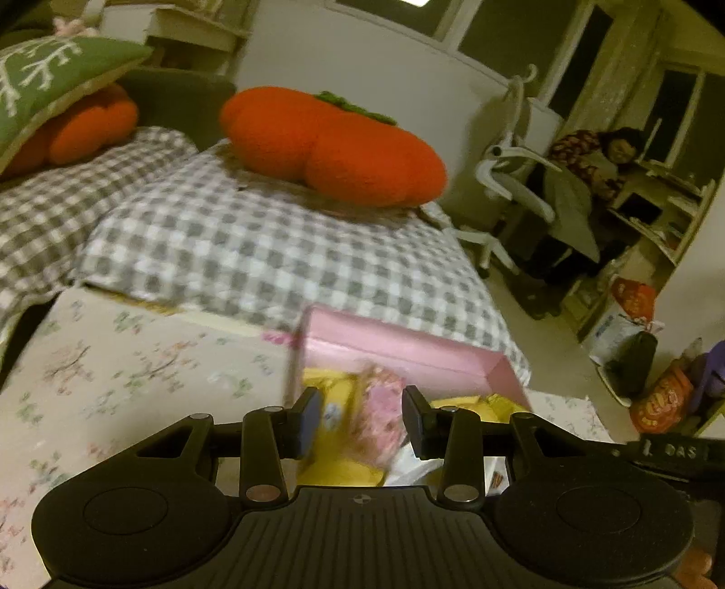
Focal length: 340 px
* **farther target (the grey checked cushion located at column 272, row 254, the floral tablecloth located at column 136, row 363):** The grey checked cushion
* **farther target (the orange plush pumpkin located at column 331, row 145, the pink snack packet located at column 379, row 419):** The orange plush pumpkin
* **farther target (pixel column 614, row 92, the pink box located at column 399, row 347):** Pixel column 614, row 92
